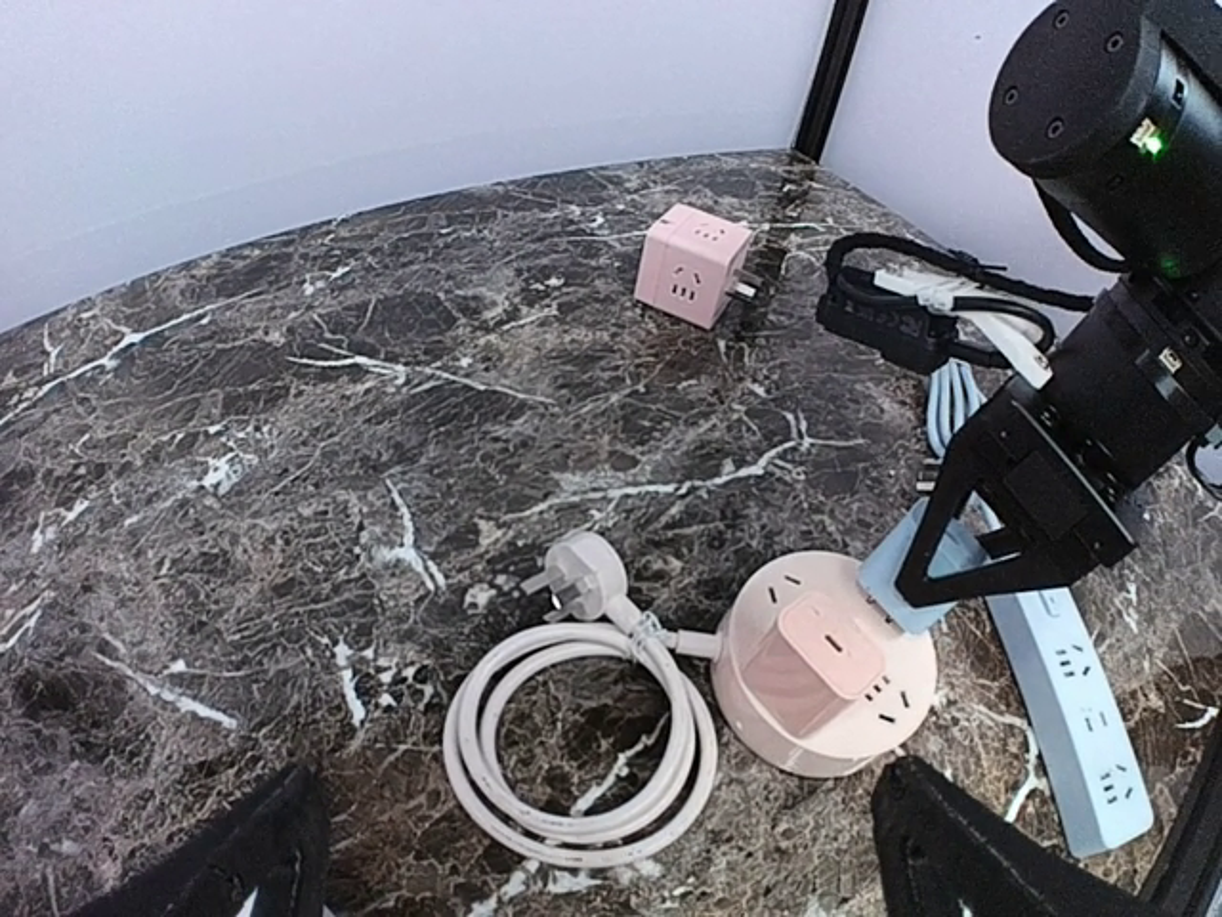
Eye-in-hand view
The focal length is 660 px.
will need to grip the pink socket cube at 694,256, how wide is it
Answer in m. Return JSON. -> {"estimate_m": 0.064}
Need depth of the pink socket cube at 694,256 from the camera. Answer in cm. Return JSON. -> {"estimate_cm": 40.8}
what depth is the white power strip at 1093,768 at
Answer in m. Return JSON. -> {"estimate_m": 0.224}
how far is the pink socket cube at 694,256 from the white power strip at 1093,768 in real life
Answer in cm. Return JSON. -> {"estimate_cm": 37.5}
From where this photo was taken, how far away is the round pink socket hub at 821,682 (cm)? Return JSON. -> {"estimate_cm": 20.5}
